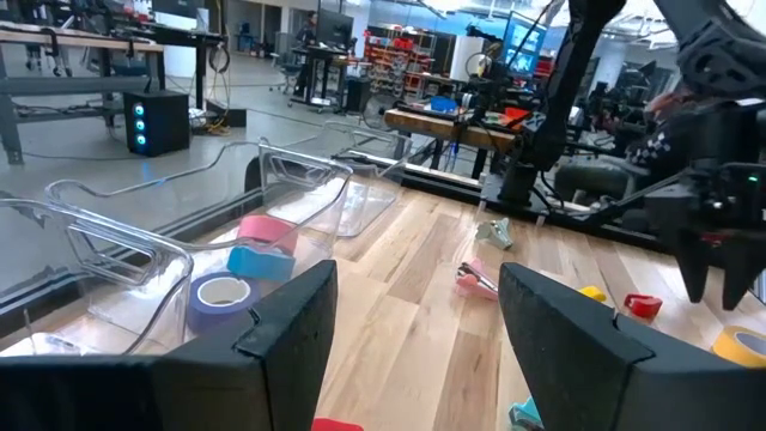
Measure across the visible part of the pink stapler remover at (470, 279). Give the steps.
Real size ≈ 4.2 cm
Edge pixels: (456, 279), (490, 279)
Size in pixels = 490 - 456 = 34 px
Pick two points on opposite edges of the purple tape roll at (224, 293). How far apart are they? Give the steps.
Real size ≈ 5.9 cm
Edge pixels: (187, 311), (251, 279)
Size in pixels = √((251 - 187)² + (311 - 279)²) = 72 px
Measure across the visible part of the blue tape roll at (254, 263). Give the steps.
Real size ≈ 6.0 cm
Edge pixels: (229, 259), (292, 268)
Size in pixels = √((292 - 229)² + (268 - 259)²) = 64 px
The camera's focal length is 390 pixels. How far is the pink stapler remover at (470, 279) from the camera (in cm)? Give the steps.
Depth = focal length · real size / size in pixels = 390 · 4.2 / 34 = 48.2 cm
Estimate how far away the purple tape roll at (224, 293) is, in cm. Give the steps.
Depth = focal length · real size / size in pixels = 390 · 5.9 / 72 = 32.0 cm
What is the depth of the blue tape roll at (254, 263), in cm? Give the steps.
Depth = focal length · real size / size in pixels = 390 · 6.0 / 64 = 36.6 cm
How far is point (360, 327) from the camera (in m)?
0.366
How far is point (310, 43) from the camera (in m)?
4.744
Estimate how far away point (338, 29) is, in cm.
457.7
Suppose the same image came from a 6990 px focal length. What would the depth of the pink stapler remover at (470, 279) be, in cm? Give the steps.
Depth = focal length · real size / size in pixels = 6990 · 4.2 / 34 = 863.5 cm
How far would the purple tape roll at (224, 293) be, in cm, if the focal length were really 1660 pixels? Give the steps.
Depth = focal length · real size / size in pixels = 1660 · 5.9 / 72 = 136.0 cm
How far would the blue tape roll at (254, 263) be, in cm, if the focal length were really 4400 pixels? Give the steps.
Depth = focal length · real size / size in pixels = 4400 · 6.0 / 64 = 412.5 cm
